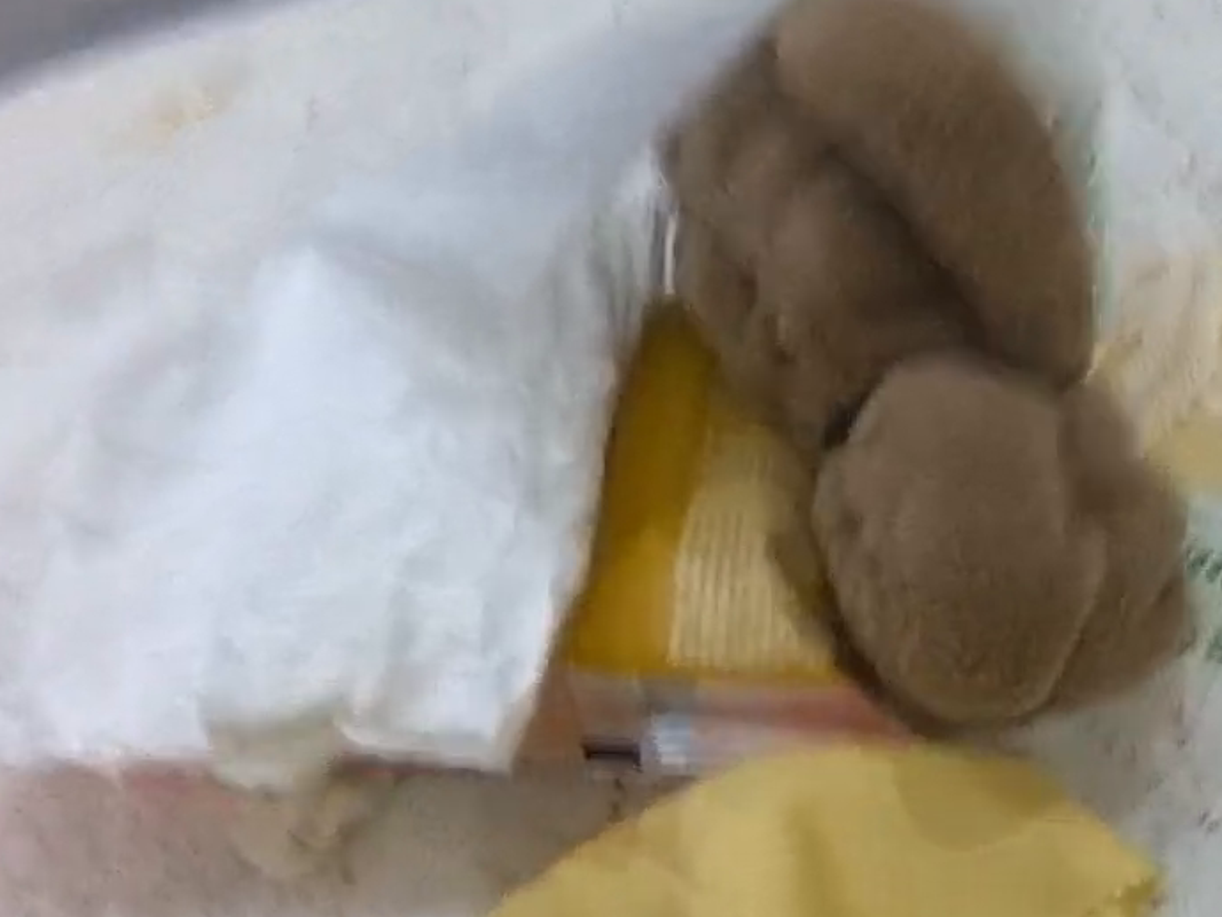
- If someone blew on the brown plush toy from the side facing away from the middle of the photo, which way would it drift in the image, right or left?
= left
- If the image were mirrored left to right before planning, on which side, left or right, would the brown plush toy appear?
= left
